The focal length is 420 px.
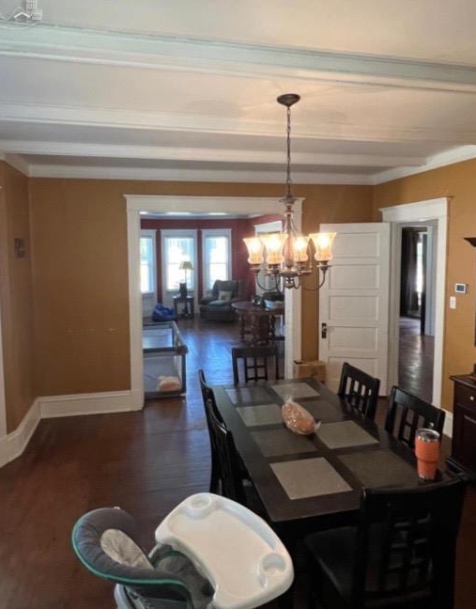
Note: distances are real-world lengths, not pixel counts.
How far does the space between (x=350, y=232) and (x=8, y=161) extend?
3.69 metres

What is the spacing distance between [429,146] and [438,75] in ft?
5.36

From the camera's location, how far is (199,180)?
15.8ft

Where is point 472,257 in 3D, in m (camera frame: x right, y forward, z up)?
(2.12, 3.80, 0.43)

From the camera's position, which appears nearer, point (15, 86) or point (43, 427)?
point (15, 86)

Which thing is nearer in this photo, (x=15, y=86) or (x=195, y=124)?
(x=15, y=86)

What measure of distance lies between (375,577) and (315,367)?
3291mm

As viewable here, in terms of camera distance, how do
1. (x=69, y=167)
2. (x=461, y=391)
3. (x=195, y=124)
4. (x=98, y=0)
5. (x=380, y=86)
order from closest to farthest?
(x=98, y=0) → (x=380, y=86) → (x=195, y=124) → (x=461, y=391) → (x=69, y=167)

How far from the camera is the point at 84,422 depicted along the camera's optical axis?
180 inches

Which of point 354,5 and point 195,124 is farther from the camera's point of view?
point 195,124

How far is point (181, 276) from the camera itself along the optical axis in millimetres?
11286

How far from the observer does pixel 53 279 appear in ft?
14.9

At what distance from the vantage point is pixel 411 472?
6.86ft

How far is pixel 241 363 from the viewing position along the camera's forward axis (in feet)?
22.4

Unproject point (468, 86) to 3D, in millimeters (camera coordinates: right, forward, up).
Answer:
(1239, 2234, 1169)

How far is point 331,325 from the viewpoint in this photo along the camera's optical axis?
517cm

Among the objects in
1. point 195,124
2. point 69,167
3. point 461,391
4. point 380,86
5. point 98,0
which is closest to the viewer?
point 98,0

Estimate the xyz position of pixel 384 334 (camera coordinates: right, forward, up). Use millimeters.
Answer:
(1758, 5055, -351)

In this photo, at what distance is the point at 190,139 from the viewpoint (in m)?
3.29

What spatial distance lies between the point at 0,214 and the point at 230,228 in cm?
805

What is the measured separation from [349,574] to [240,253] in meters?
9.83

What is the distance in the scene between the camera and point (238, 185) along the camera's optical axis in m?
4.95

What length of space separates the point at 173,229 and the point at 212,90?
29.0ft
